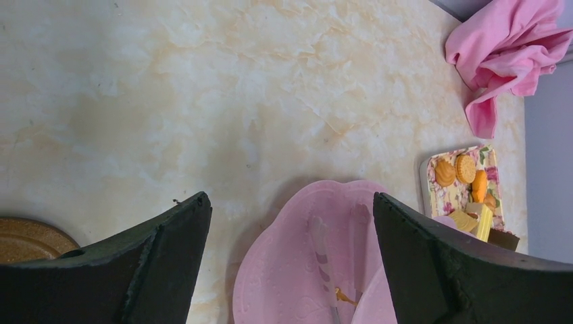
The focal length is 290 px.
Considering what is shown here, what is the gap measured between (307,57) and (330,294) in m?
0.27

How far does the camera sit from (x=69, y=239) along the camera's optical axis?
0.20 m

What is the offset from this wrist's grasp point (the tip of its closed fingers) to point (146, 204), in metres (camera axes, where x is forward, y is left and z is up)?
(0.086, 0.118, -0.015)

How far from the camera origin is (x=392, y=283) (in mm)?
120

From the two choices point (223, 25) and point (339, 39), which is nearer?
point (223, 25)

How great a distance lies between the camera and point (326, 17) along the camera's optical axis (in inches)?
13.77

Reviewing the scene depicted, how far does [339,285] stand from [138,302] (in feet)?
0.93

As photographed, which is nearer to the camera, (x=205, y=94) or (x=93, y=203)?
(x=93, y=203)

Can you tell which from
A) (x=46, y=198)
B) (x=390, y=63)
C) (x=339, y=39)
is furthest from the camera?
(x=390, y=63)

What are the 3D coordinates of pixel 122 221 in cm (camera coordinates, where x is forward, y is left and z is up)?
(22.5, 13.1, -4.6)

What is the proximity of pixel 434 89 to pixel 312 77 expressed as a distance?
237mm

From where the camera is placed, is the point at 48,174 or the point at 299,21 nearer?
the point at 48,174

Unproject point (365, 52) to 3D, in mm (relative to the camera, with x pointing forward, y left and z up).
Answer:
(381, -97, 144)

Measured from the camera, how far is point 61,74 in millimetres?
211

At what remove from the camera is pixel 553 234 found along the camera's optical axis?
0.63 meters

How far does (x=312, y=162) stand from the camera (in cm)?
32.5

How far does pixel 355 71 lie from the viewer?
0.37 m

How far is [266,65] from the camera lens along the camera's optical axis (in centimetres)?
30.2

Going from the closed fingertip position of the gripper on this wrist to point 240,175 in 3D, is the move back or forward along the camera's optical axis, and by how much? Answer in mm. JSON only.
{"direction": "forward", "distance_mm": 130}

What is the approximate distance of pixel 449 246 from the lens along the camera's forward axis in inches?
3.17

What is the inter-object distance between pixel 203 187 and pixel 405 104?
0.31 m

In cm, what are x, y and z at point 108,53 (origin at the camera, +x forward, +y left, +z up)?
(22.8, 14.4, 8.6)

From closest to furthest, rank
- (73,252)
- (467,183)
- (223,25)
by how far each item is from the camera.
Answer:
(73,252), (223,25), (467,183)

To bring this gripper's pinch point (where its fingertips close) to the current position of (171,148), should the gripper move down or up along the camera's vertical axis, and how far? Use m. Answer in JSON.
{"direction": "up", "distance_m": 0.031}

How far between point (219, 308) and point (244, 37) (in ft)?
0.85

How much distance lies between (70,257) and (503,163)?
0.69 meters

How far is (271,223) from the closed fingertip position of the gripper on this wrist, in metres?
0.13
